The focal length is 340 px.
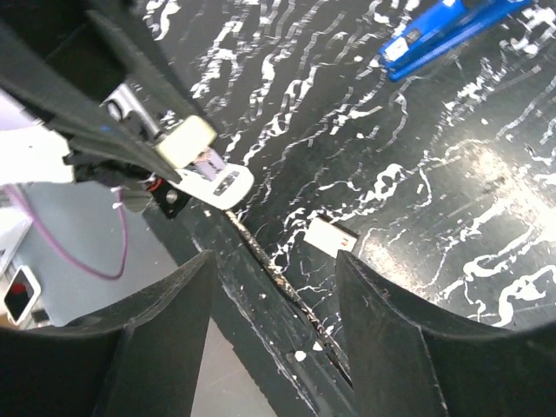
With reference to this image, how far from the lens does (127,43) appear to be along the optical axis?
175 mm

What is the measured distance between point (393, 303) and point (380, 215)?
0.32 metres

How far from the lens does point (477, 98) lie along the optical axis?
341 millimetres

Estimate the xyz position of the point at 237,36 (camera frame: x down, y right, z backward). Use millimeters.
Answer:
(-248, -58, -478)

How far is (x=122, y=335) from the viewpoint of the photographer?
2.37 inches

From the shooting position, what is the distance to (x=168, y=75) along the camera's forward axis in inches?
7.27

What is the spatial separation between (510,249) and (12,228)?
88.2 cm

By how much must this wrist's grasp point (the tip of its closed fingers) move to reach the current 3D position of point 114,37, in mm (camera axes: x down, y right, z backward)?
(-113, -86, -31)

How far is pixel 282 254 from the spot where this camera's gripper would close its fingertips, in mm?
305

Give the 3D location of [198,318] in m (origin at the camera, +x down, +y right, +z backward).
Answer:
(0.036, -0.027, -0.115)

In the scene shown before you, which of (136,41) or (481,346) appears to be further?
(136,41)

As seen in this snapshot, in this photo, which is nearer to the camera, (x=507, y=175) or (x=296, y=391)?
(x=507, y=175)

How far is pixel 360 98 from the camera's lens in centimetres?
39.8

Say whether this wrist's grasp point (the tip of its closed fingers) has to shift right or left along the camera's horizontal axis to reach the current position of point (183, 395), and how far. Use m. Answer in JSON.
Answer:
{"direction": "left", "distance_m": 0.026}

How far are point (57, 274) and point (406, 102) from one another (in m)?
0.74

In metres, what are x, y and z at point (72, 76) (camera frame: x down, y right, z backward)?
(-0.077, -0.117, -0.191)

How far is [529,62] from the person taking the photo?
32.0cm

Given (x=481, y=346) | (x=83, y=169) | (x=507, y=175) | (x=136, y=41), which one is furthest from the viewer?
(x=83, y=169)

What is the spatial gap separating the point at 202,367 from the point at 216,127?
368 mm

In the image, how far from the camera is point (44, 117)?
18.7cm

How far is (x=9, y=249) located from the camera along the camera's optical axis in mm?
758

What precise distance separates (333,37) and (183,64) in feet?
0.80

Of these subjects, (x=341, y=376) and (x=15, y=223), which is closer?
(x=341, y=376)

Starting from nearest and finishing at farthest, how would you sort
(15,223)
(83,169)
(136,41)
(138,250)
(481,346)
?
(481,346)
(136,41)
(83,169)
(138,250)
(15,223)

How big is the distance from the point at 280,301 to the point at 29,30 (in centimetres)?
38.3

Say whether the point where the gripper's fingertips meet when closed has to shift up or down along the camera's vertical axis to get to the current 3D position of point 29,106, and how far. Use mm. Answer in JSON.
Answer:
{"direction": "up", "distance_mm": 75}

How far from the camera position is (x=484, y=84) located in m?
0.34
